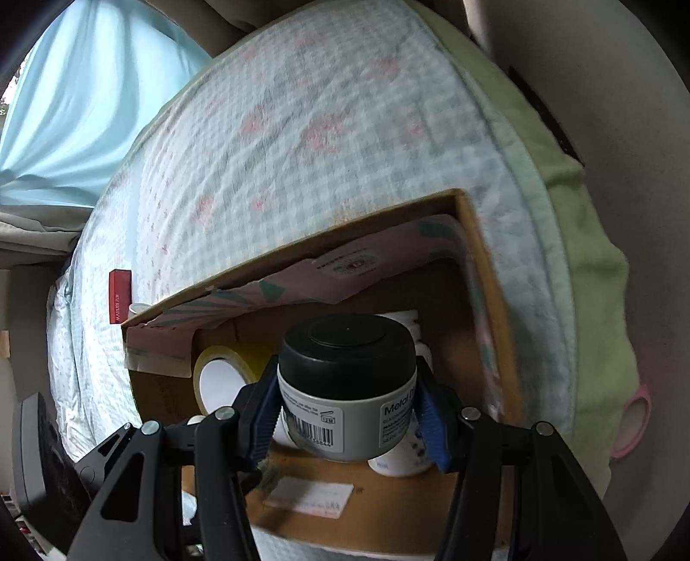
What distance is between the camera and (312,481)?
0.163m

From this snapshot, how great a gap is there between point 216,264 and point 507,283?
0.278m

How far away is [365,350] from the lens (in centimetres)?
8.5

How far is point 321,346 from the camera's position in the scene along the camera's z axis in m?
0.088

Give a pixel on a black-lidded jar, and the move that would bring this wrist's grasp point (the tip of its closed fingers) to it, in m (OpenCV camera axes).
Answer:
(347, 383), offset (-0.001, -0.009, -0.051)

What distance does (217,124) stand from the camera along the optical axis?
0.292 meters

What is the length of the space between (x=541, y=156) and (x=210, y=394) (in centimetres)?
36.0

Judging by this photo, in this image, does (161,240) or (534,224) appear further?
(161,240)

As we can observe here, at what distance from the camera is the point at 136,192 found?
39.6cm

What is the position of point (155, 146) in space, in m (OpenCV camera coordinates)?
(-0.391, -0.305, 0.374)

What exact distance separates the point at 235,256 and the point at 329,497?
236mm

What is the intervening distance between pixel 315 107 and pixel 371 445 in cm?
28.9

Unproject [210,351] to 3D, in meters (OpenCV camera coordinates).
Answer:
(-0.123, 0.051, 0.216)

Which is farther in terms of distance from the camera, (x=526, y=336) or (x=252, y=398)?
(x=526, y=336)

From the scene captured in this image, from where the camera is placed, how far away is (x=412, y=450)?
0.135 meters

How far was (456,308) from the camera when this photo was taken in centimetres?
16.5

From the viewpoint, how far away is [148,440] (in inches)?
2.12

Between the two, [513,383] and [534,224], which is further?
[534,224]
